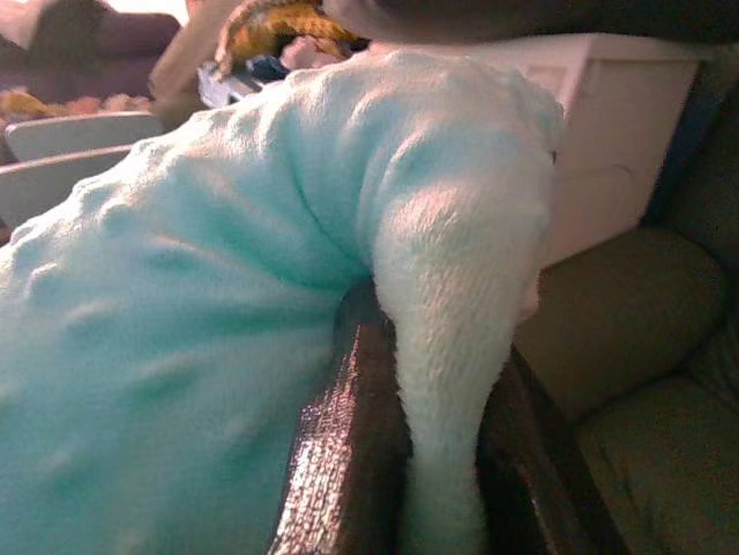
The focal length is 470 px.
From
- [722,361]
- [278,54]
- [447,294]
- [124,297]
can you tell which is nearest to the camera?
[447,294]

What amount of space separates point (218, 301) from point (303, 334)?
0.72 inches

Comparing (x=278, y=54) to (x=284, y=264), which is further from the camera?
(x=278, y=54)

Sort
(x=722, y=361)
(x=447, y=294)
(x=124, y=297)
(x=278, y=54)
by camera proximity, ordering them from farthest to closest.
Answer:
(x=278, y=54)
(x=722, y=361)
(x=124, y=297)
(x=447, y=294)

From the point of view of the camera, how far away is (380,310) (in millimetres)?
78

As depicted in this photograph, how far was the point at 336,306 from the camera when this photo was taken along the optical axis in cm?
10.2

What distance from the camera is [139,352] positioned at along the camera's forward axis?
86 mm

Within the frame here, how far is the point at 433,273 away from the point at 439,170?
19 millimetres

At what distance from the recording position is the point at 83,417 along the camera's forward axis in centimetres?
7.9

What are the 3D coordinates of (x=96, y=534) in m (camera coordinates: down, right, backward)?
(0.041, -0.043, -0.072)

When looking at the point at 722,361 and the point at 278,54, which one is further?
the point at 278,54

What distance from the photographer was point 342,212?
0.316 ft

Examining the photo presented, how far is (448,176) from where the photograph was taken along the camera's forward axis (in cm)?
7.1

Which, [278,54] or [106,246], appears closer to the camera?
[106,246]

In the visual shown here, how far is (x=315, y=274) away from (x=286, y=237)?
0.40 inches

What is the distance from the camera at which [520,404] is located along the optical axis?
0.199 feet

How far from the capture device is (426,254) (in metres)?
0.06

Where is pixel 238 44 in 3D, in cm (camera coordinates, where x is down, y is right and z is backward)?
(-49.9, -30.1, -102.3)

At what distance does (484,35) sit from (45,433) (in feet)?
1.89

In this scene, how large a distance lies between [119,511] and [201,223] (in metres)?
0.06

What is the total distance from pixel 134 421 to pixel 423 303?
0.182 ft

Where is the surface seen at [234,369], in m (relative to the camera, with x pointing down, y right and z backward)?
(0.019, -0.026, -0.087)

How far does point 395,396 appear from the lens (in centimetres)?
6.1
